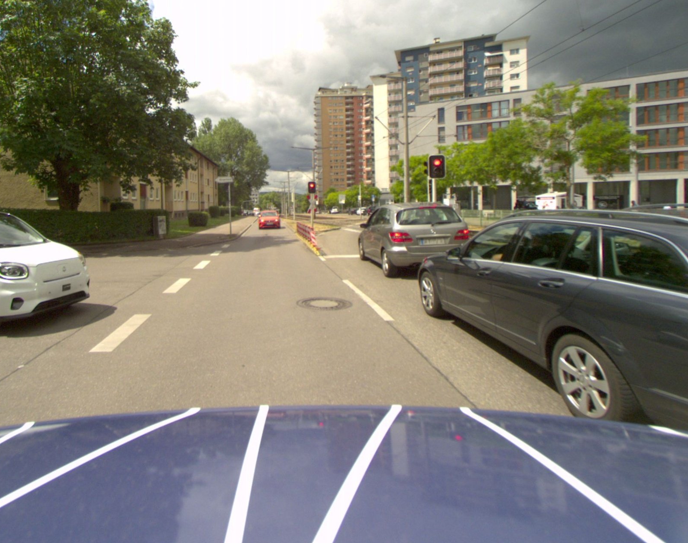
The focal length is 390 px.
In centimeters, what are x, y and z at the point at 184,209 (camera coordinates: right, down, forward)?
(-1987, -737, 4483)

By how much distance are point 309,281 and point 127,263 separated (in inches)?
247

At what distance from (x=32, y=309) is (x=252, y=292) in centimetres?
400

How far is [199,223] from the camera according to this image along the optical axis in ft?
95.0

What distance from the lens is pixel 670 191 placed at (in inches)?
2191

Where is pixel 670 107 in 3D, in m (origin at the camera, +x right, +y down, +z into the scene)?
(36.88, -19.61, 51.96)

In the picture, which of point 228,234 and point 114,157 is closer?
point 114,157

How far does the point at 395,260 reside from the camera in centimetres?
830

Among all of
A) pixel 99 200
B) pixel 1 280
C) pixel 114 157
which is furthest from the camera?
pixel 99 200

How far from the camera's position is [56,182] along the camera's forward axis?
14.9m

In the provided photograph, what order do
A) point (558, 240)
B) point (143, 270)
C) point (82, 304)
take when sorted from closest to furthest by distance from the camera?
point (558, 240), point (82, 304), point (143, 270)

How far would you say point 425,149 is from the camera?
59.4 m

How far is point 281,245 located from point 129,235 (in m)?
6.73

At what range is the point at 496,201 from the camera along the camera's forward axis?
60.7m

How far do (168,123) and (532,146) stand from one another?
23295 mm

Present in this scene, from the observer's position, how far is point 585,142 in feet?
81.7

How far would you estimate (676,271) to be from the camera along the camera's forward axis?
2621mm

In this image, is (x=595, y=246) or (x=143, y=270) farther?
(x=143, y=270)

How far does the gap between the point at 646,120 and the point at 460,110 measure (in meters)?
20.9

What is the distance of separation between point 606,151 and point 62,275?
26.5 m

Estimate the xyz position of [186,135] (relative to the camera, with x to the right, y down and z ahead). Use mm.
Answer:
(-6797, -5710, 15135)

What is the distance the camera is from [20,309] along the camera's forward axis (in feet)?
13.6

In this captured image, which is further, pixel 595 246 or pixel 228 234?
pixel 228 234
